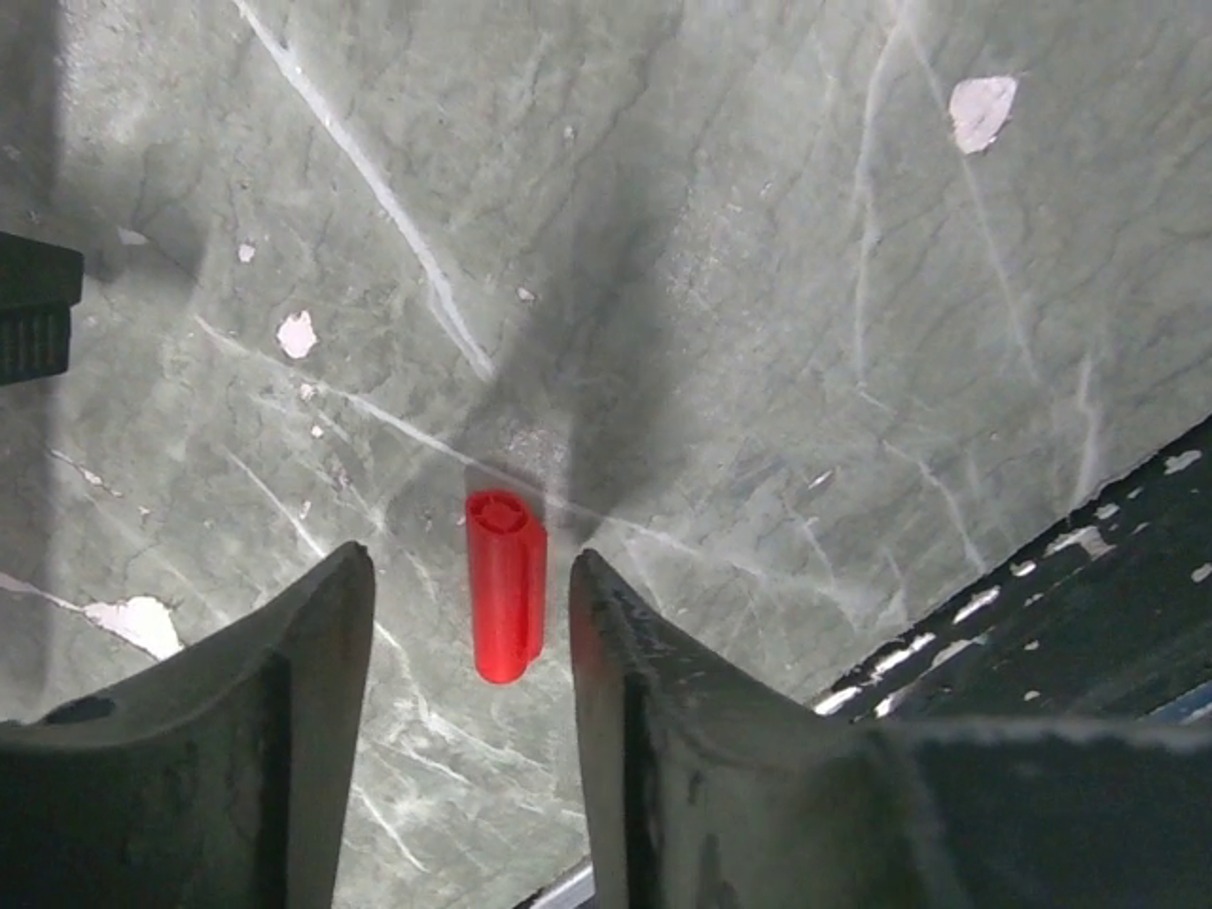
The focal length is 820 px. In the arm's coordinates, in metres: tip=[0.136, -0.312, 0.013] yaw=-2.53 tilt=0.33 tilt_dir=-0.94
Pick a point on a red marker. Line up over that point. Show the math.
Red marker: at (504, 529)
Going straight down, the gripper lands at: (472, 555)
Error right in the picture: about 0.006 m
Error up in the picture: about 0.005 m
Picture right, in the arm's axes = (cos(yaw), sin(yaw)) = (cos(-2.53), sin(-2.53)) = (-0.819, -0.574)
Picture up, in the arm's axes = (-sin(yaw), cos(yaw)) = (0.574, -0.819)
Move = error right * picture right + error up * picture up = 0.006 * (-0.819, -0.574) + 0.005 * (0.574, -0.819) = (-0.002, -0.008) m
Goal = tip + move = (0.136, -0.312) + (-0.002, -0.008) = (0.134, -0.320) m
Distance to move = sqrt((-0.002)^2 + (-0.008)^2) = 0.008 m
Already lined up (within 0.02 m)? 0.008 < 0.02, so yes
